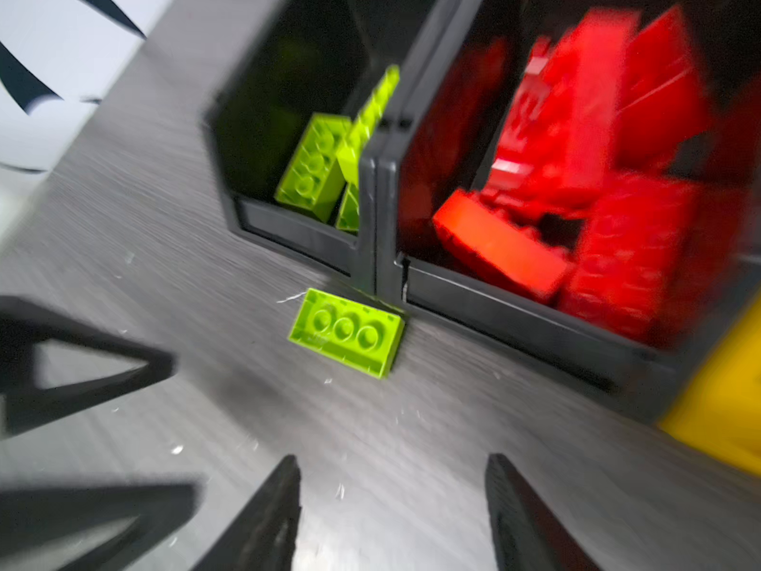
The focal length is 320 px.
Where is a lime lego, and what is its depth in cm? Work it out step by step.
Pixel: (347, 332)
Edge pixels: (337, 360), (359, 303)
Apparent span = sqrt((359 - 337)**2 + (360 - 303)**2) = 61 px
Physical span ~ 3.2 cm
Depth = focal length * physical span / apparent span = 320 * 3.2 / 61 = 16.8 cm
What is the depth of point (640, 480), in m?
0.132
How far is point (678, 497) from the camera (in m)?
0.126
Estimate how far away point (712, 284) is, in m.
0.090
